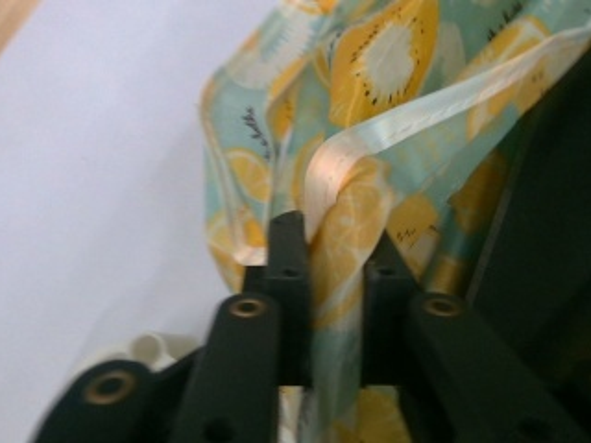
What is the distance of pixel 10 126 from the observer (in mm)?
256

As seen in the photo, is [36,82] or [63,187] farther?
[36,82]

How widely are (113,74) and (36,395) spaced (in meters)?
0.193

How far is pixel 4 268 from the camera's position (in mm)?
225

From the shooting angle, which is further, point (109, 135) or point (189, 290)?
point (109, 135)

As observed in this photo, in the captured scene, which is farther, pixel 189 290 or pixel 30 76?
pixel 30 76

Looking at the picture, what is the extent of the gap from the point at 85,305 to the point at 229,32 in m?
0.182

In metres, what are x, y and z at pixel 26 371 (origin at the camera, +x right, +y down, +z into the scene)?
(-0.142, 0.079, 0.204)

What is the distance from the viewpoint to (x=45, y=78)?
0.264 m

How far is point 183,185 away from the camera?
22.1 cm

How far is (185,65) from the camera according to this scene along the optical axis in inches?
9.68

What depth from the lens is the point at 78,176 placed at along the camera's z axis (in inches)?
9.25

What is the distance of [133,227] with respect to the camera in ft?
0.717

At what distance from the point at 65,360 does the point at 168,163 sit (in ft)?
0.388

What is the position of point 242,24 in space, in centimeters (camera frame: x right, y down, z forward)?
(-3.3, -12.2, 24.7)

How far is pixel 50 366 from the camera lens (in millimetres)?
203

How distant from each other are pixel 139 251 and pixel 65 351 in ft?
0.209
